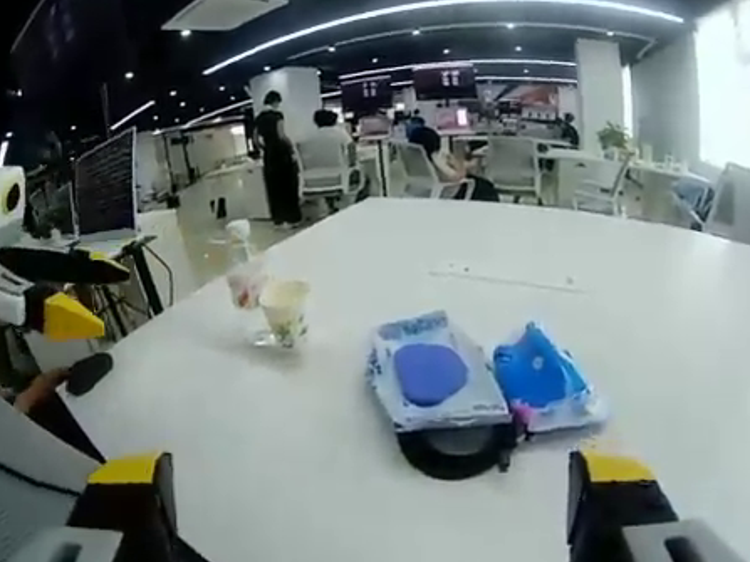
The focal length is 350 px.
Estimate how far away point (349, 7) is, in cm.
310.0
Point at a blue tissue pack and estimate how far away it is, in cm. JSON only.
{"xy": [547, 391], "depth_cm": 31.2}
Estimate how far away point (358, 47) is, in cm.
479.4
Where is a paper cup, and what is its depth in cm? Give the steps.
Location: (282, 296)
Opposite edges: (285, 281), (285, 346)
Apparent span = 346 - 281 = 65 px
Actual span ≈ 8.7 cm
Depth = focal length · actual span / apparent span = 350 · 8.7 / 65 = 46.8 cm
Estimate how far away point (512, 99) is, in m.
4.876
